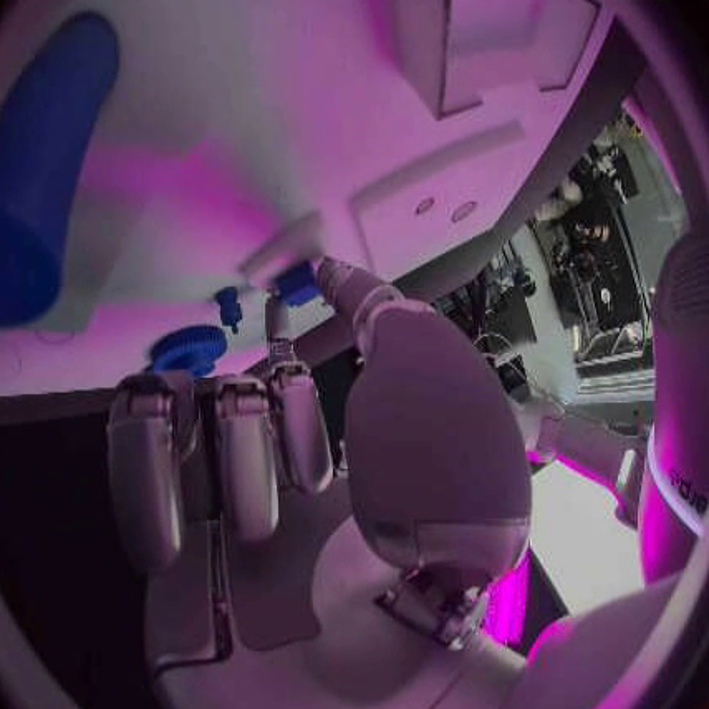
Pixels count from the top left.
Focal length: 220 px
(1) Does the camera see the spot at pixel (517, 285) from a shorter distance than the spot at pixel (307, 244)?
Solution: no
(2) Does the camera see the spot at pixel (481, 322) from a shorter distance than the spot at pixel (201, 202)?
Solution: no
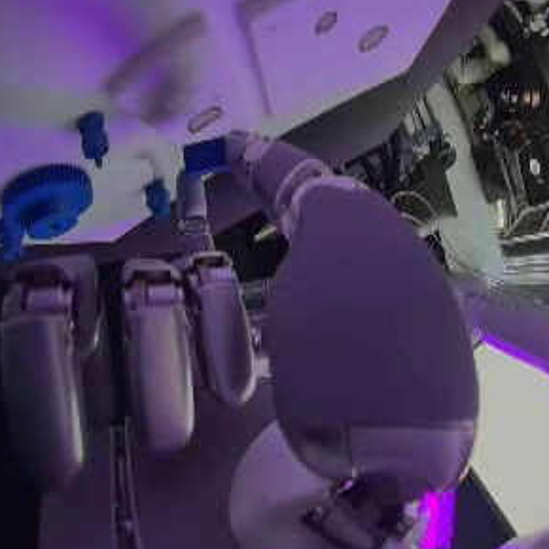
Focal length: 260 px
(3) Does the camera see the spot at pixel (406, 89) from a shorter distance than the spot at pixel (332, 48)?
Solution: no
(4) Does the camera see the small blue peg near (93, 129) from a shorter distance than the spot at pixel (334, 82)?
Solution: yes
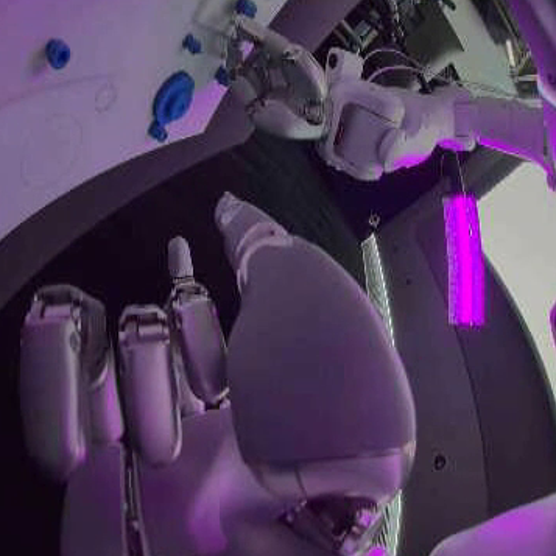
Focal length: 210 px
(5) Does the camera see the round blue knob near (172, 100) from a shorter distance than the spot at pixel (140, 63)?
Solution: no
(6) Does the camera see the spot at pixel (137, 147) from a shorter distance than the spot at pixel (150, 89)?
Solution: no
